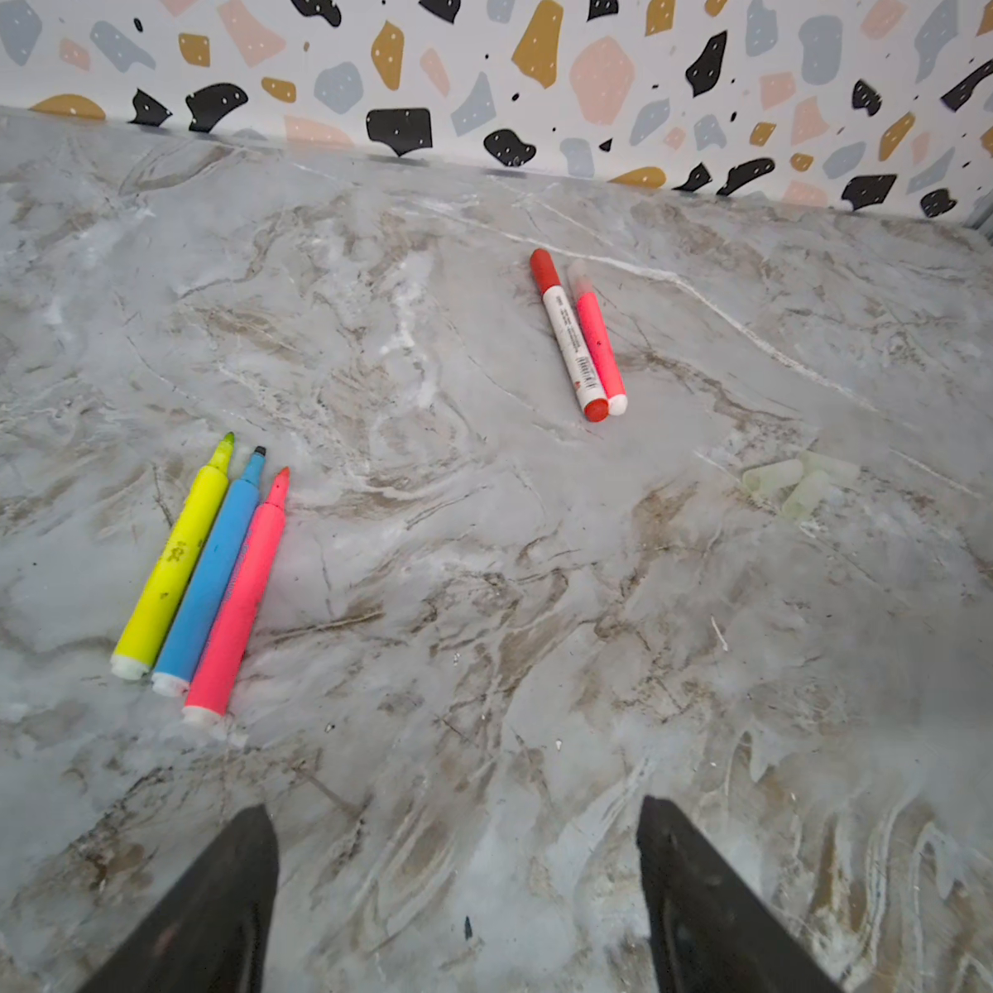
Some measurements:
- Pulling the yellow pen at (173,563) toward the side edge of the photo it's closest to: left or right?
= left
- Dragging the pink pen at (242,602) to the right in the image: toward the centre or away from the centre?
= toward the centre
